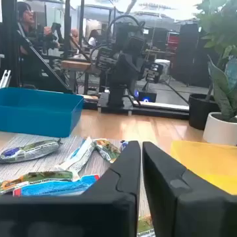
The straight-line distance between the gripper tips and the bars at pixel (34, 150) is thirty-six centimetres.
